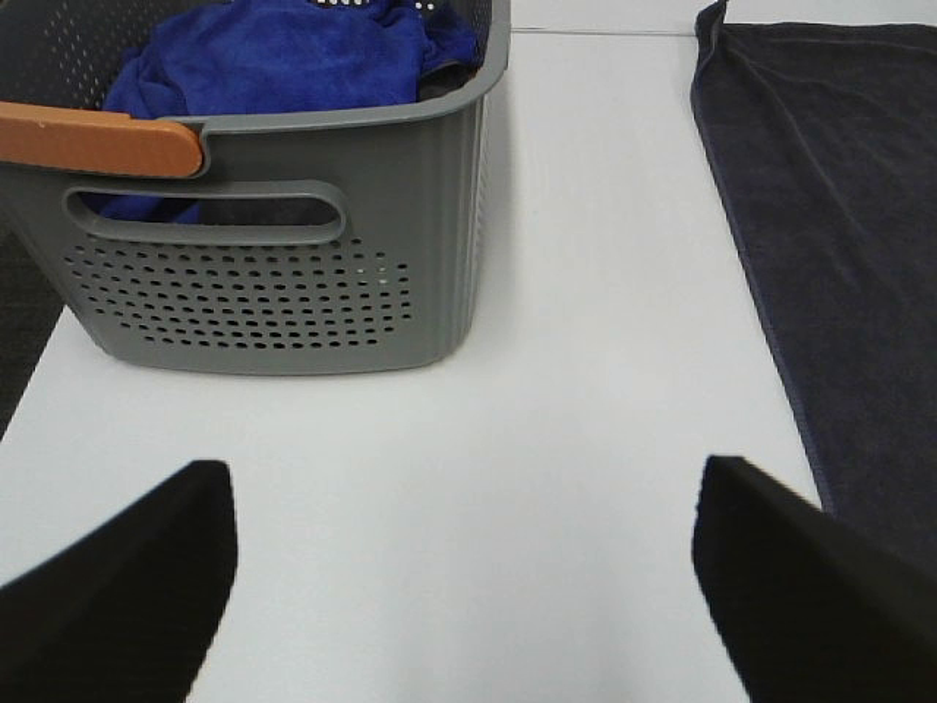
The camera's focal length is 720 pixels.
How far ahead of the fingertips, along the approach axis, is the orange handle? Around 0.188 metres forward.
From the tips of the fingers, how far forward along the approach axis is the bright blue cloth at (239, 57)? Around 0.395 metres forward.
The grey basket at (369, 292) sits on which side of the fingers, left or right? Left, as far as I can tell.
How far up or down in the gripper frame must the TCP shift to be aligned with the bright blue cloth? Just 0.064 metres up.
